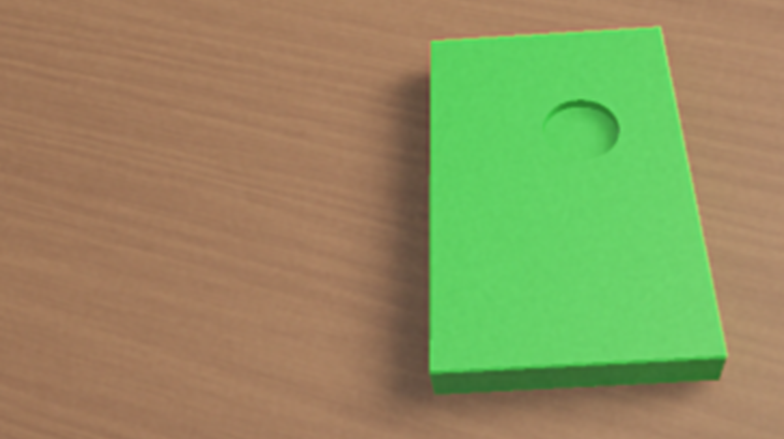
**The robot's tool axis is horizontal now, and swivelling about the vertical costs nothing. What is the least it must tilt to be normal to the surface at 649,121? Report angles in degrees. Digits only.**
90

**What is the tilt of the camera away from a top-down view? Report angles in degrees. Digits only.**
34

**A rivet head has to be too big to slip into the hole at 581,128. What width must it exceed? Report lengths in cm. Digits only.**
2

